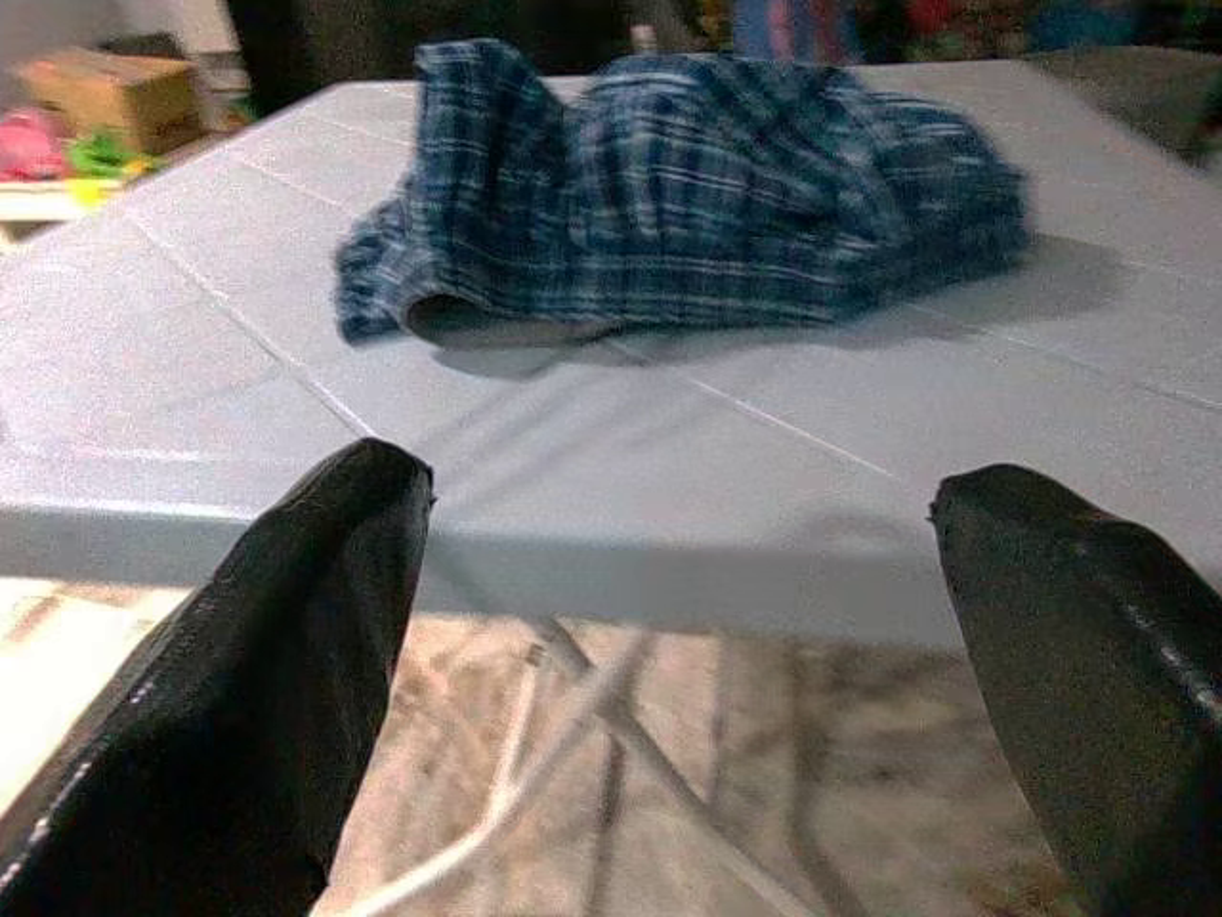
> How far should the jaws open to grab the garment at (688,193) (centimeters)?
10.6 cm
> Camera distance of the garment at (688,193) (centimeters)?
29.1 cm
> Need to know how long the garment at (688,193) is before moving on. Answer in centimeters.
24.8 cm
